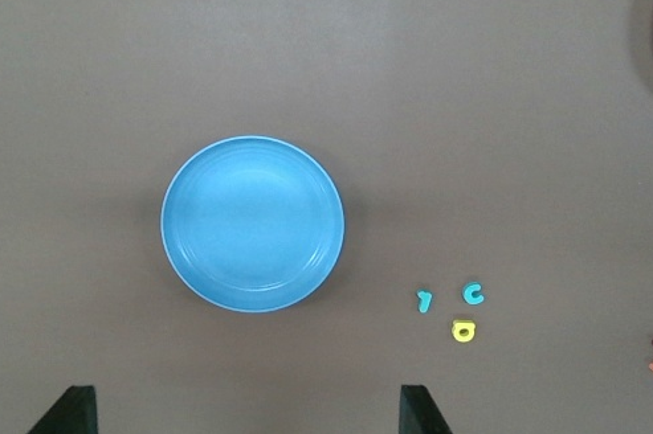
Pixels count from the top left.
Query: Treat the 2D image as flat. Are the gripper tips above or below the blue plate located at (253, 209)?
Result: below
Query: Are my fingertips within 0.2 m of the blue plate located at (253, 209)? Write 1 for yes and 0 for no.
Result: 0
